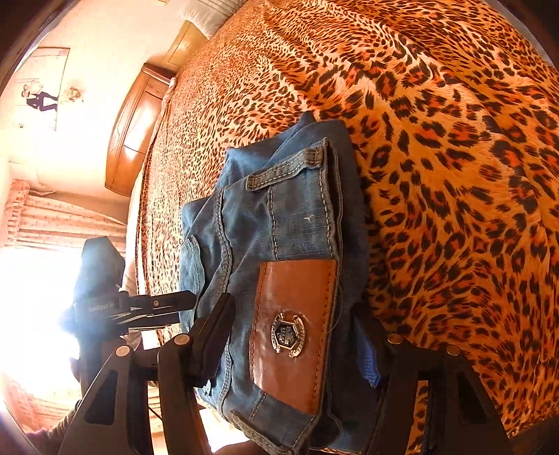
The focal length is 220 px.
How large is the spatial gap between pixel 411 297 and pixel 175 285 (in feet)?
1.157

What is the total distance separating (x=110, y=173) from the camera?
1.747 meters

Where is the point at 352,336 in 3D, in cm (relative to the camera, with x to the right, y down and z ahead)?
(3.3, 4.7, 9.4)

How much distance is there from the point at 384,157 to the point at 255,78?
26.6 centimetres

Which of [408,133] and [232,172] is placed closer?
[408,133]

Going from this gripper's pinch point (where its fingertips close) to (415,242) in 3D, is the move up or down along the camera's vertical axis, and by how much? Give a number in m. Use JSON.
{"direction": "up", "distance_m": 0.035}

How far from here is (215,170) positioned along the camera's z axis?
283 millimetres

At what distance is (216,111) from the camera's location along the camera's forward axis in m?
0.331

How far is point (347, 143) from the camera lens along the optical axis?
125 mm

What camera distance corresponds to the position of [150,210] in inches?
21.61

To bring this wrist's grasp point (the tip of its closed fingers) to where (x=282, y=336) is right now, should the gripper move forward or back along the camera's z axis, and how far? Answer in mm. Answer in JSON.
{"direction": "back", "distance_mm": 24}

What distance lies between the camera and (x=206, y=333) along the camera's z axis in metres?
0.082

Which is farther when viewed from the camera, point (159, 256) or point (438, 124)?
point (159, 256)

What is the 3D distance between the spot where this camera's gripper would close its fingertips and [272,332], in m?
0.025

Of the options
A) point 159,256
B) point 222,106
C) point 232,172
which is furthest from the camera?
point 159,256

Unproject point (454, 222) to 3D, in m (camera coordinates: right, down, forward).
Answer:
(0.095, -0.010, 0.092)

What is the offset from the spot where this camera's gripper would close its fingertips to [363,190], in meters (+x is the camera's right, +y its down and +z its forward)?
(0.051, -0.070, 0.005)

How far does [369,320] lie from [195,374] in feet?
0.254

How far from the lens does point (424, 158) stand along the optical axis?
0.106 m

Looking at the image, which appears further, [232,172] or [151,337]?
[151,337]

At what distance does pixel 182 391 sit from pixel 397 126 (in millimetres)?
181

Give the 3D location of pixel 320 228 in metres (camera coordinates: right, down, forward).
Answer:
(0.019, -0.007, 0.112)

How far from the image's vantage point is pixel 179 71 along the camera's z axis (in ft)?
3.478

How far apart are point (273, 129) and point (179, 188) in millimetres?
275

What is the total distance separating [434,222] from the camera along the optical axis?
101mm

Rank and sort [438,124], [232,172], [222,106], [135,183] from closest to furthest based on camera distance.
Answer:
[438,124]
[232,172]
[222,106]
[135,183]
